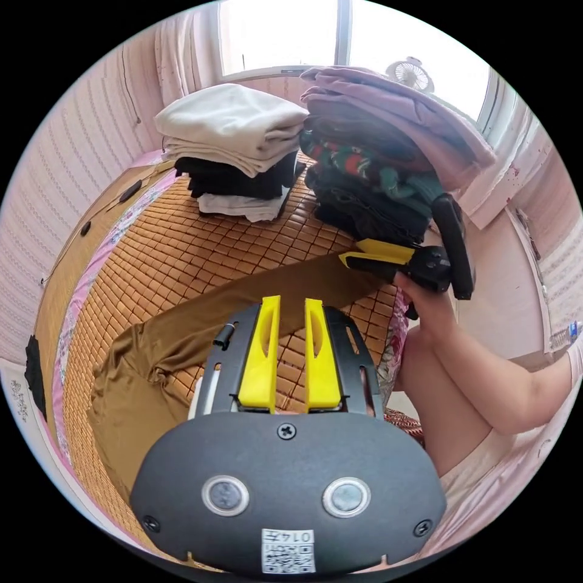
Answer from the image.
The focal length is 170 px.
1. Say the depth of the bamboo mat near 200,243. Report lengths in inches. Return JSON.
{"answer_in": 15.0}
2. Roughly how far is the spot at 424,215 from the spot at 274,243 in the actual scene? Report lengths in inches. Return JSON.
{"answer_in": 12.6}
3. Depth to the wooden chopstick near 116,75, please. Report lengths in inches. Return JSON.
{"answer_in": null}
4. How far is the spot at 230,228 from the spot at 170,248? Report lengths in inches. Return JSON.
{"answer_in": 7.2}
